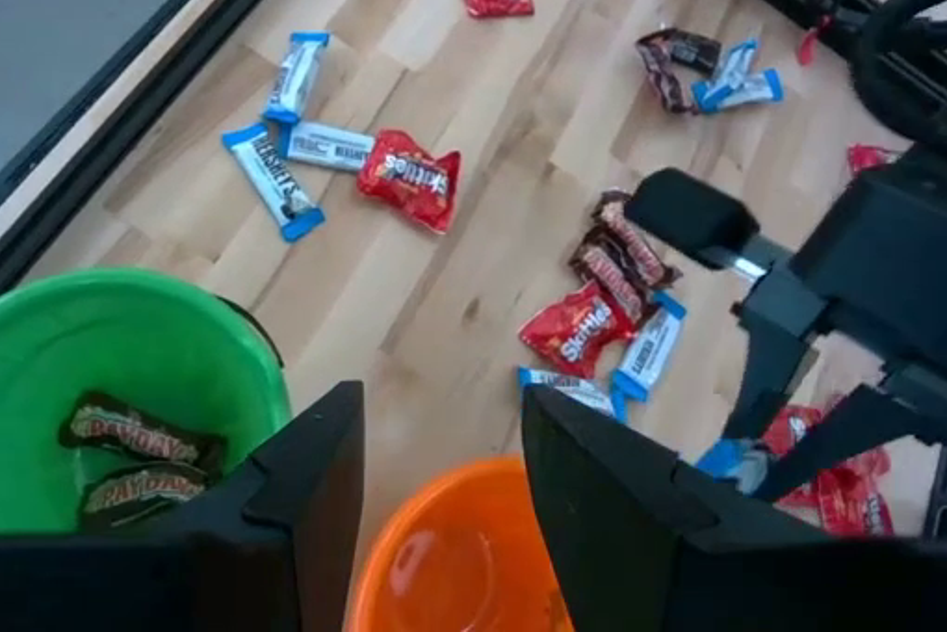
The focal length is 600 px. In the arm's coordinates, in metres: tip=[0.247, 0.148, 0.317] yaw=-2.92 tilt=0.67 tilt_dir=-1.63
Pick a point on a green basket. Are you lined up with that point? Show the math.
Green basket: pixel (13, 352)
Where the gripper would land, going straight down: (309, 463)
Error right in the image ≈ -0.154 m
Error up in the image ≈ 0.049 m
Image right, in the arm's axes = (cos(yaw), sin(yaw)) = (cos(-2.92), sin(-2.92)) = (-0.976, -0.220)
Image up, in the arm's axes = (-sin(yaw), cos(yaw)) = (0.220, -0.976)
Move = error right × image right + error up × image up = -0.154 × (-0.976, -0.220) + 0.049 × (0.220, -0.976) = (0.161, -0.014) m
Target = tip + move = (0.247, 0.148) + (0.161, -0.014) = (0.408, 0.134) m
Length of the move = √(0.161² + (-0.014)²) = 0.162 m
Lined up (within 0.02 m)? 0.162 ≥ 0.02, so no
